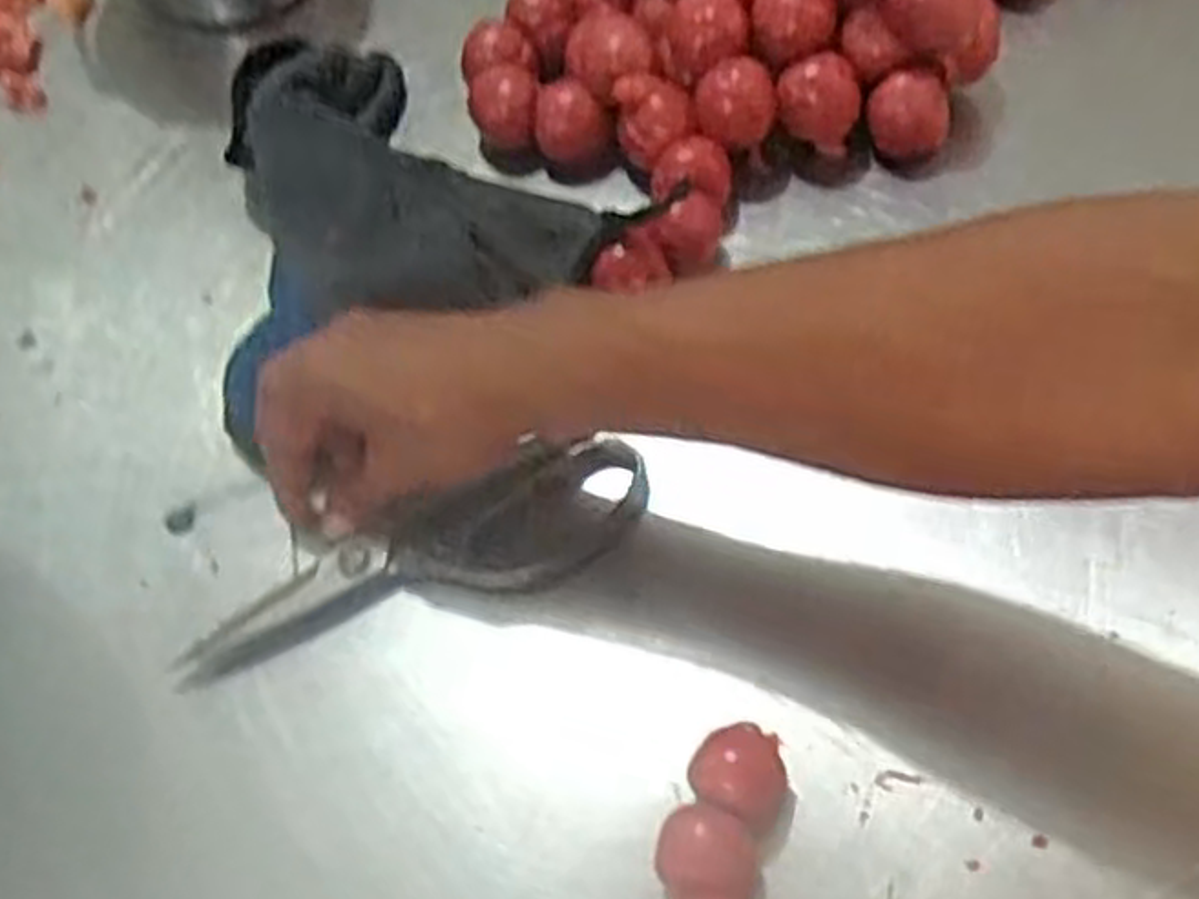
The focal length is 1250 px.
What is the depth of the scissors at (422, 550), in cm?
51.4
